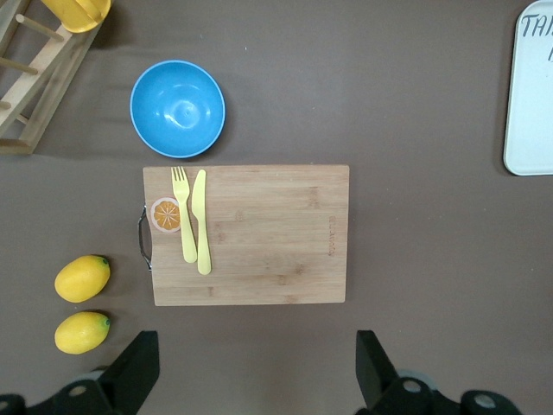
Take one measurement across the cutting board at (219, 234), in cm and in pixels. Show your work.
Real span ≈ 32.2 cm
Endpoints: (151, 236), (346, 233)
Span in the image = √((346 - 151)² + (236 - 233)²) = 195 px
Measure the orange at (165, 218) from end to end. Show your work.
Real span ≈ 5.7 cm
Endpoints: (165, 197), (165, 232)
Span in the image = 232 - 197 = 35 px
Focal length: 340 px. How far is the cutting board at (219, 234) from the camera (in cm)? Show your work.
Depth = focal length × real span / span in the image = 340 × 32.2 / 195 = 56.1 cm
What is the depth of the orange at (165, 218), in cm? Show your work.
Depth = focal length × real span / span in the image = 340 × 5.7 / 35 = 55.4 cm
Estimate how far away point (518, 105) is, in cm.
53.8
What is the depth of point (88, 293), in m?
0.53
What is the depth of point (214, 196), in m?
0.54
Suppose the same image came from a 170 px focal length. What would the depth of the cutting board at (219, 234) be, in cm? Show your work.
Depth = focal length × real span / span in the image = 170 × 32.2 / 195 = 28.1 cm
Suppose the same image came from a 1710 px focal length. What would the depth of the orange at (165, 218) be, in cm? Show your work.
Depth = focal length × real span / span in the image = 1710 × 5.7 / 35 = 278.5 cm
